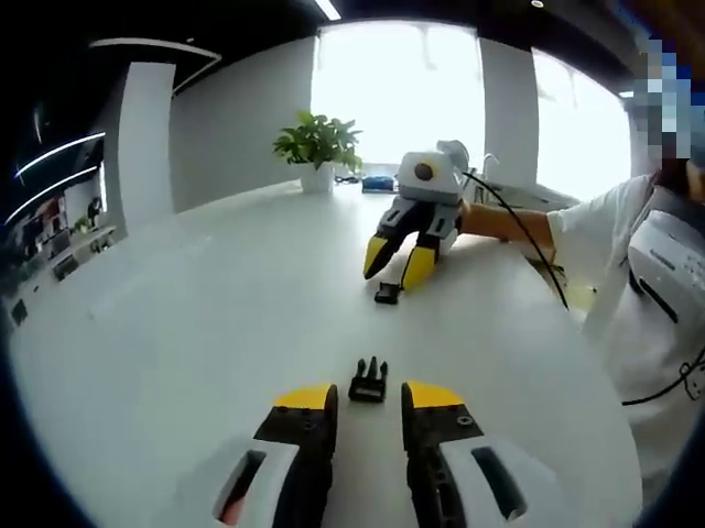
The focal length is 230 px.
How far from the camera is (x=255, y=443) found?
2.08 inches

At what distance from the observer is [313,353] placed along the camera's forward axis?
0.156 metres

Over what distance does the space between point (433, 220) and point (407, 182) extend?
2.29 inches

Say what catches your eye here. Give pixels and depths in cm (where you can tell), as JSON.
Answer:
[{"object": "white round table", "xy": [198, 319], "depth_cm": 18.0}, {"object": "person", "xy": [617, 237]}, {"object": "potted plant", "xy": [317, 141], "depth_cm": 79.5}]

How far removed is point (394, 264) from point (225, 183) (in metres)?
3.296

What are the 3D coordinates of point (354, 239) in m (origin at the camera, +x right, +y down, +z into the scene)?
(-0.014, -0.061, 0.375)

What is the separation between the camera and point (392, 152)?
206.7 centimetres

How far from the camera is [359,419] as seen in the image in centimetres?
11.1

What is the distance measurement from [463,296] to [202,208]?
41.35 inches

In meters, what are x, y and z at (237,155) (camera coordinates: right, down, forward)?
(-1.631, -1.579, 2.416)

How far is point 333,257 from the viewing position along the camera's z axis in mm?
306

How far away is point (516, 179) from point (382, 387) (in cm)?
240.6

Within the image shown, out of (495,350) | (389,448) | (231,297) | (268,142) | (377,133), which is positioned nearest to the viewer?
(389,448)

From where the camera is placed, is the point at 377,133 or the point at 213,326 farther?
the point at 377,133

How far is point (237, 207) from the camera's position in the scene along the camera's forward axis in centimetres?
73.2

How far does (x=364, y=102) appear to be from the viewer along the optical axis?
1885 millimetres

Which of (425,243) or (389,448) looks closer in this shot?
(389,448)

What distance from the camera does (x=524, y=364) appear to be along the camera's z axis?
13.6 cm
